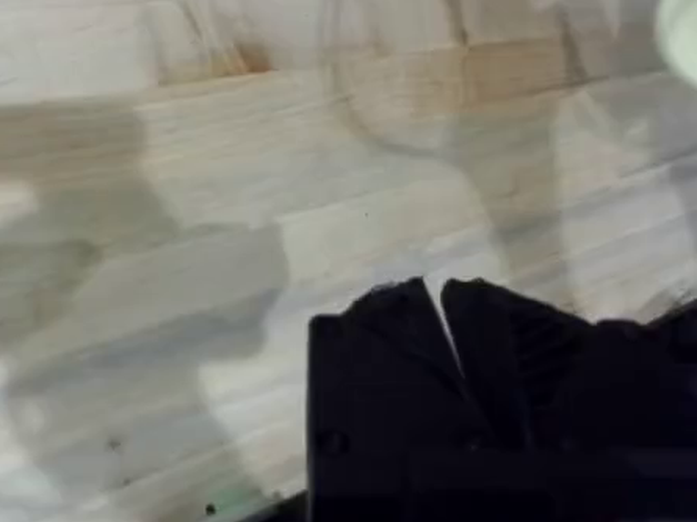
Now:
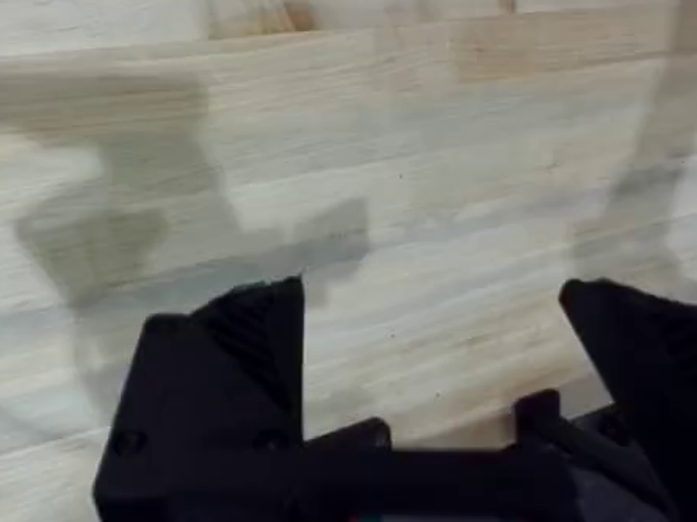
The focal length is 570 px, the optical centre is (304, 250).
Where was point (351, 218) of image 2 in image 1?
[320, 262]
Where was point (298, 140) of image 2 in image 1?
[259, 185]
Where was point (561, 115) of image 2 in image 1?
[517, 142]
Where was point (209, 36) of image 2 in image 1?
[158, 83]
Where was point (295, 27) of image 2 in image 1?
[248, 69]
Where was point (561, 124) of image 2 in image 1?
[517, 151]
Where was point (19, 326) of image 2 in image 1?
out of view
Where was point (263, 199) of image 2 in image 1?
[227, 250]
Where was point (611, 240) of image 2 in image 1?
[573, 262]
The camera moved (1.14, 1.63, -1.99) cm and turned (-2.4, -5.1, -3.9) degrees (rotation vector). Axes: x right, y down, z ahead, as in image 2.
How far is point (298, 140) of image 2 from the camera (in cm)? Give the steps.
Same point in image 1: (259, 185)
Lens distortion: small
With the camera's turn undone = (259, 185) rotated by (2.4, 5.1, 3.9) degrees = (315, 160)
Shift in y = 160 − 140 = 20 px
Pixels from centre = 160 − 250 = -90 px
Depth = (focal length × move down − pixels from centre × move ahead) / shift = (570 × 1.63 − (-90) × (-1.99)) / 20 = (929.1 − 179.1) / 20 = 750 / 20 = 37.5 cm
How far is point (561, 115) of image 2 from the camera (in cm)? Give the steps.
Same point in image 1: (517, 142)
Lens distortion: small
With the camera's turn undone = (517, 142) rotated by (2.4, 5.1, 3.9) degrees = (587, 130)
Shift in x = 587 − 561 = 26 px
Pixels from centre = 587 − 304 = 283 px
Depth = (focal length × move right − pixels from centre × move ahead) / shift = (570 × 1.14 − 283 × (-1.99)) / 26 = (649.8 − (-563.17)) / 26 = 1212.97 / 26 = 46.7 cm
